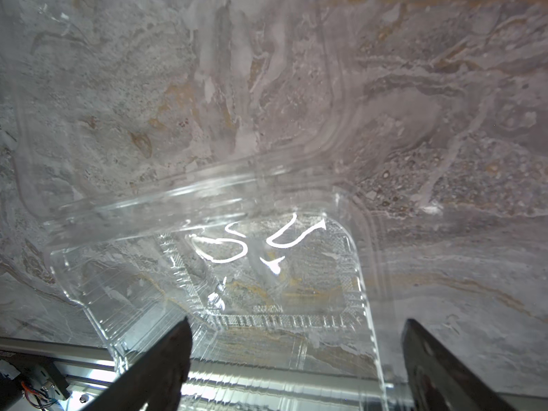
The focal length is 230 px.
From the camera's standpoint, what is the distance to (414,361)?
0.079 metres

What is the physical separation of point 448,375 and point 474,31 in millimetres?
114

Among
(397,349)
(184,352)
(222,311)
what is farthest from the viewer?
(222,311)

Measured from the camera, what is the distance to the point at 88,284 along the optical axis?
24.5cm

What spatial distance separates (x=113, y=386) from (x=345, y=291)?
0.396ft

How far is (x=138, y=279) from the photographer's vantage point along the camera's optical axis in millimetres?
216

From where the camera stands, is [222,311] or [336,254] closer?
[336,254]

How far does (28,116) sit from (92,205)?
7.1cm

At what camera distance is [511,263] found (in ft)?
0.358

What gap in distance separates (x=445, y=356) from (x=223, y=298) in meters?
0.155

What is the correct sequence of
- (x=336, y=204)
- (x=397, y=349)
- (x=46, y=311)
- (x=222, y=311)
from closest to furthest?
(x=336, y=204)
(x=397, y=349)
(x=222, y=311)
(x=46, y=311)

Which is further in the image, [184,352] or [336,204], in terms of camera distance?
[336,204]

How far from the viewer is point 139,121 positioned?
6.04 inches

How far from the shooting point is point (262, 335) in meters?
0.191

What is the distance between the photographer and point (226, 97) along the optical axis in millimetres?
128

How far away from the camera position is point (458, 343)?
135 mm

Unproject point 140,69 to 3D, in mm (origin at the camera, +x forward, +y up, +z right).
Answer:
(139, 73, -75)

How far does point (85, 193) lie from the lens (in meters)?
0.196

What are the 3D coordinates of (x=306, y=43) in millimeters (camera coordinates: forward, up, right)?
(106, 70, 15)

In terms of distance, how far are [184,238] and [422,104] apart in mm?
167

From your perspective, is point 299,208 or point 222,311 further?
point 222,311

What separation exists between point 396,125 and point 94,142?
0.637 feet

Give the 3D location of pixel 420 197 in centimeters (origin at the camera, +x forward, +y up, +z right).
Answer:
(11.3, 0.4, 7.5)
